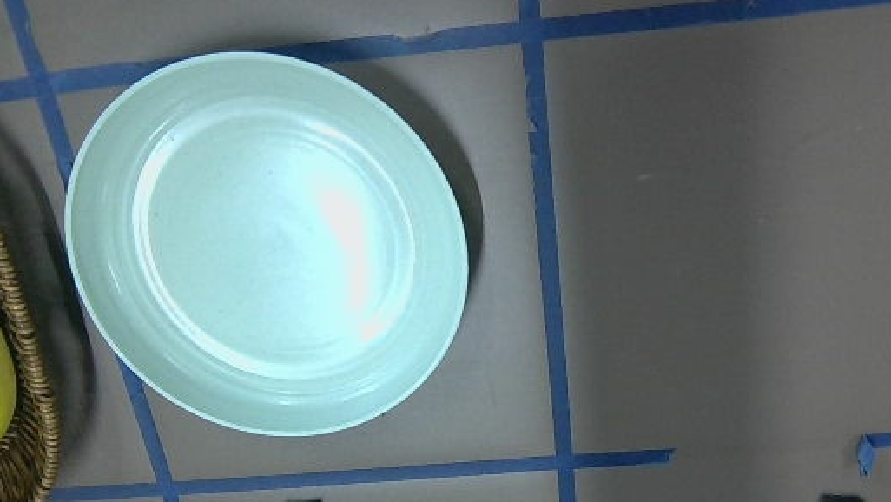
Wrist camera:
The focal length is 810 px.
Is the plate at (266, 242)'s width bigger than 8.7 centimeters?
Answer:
Yes
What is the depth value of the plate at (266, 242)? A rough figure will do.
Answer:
~41 centimeters
